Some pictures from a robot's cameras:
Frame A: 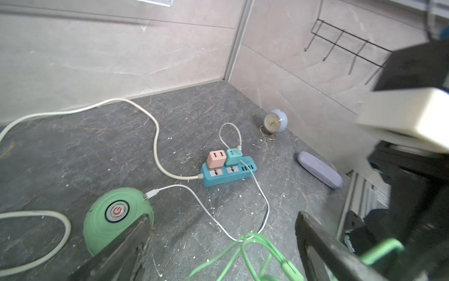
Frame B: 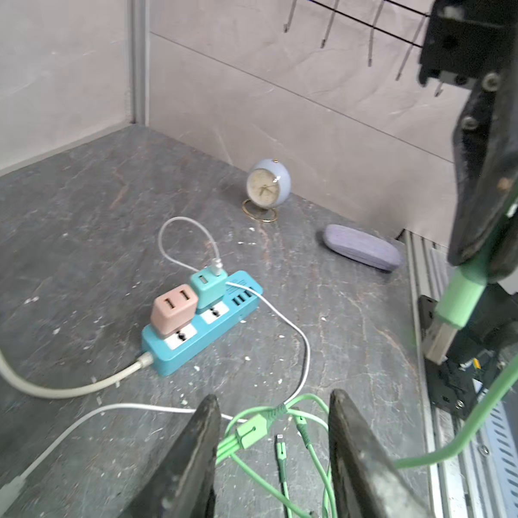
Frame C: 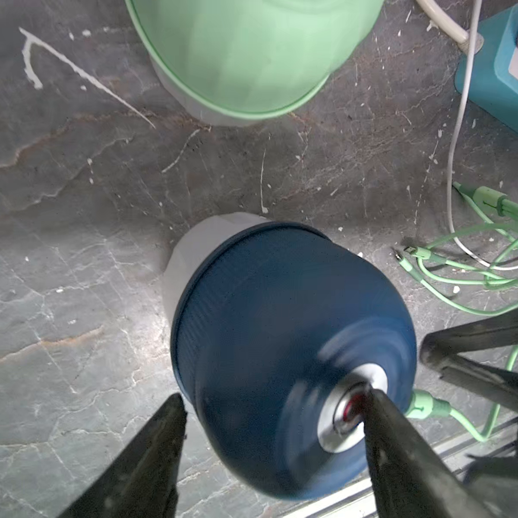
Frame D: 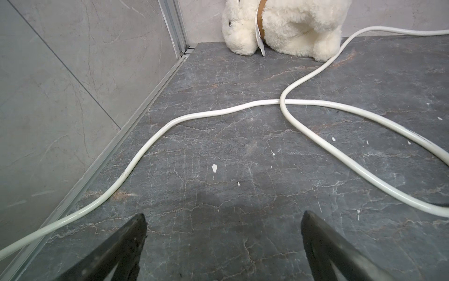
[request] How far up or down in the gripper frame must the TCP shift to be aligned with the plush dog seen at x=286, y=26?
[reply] It's 120 millimetres up.
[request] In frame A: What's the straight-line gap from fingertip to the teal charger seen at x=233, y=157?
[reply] Something like 310 millimetres.
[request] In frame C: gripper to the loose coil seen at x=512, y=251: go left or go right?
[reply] The answer is right.
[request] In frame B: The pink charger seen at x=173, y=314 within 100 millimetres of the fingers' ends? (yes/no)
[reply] no
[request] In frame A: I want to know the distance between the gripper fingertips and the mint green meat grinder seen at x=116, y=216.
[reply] 201 millimetres away.
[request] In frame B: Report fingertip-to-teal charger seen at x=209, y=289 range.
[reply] It's 247 millimetres.
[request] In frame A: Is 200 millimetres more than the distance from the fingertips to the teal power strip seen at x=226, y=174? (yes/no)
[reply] no
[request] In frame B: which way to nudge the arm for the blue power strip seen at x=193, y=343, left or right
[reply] I'm going with left.
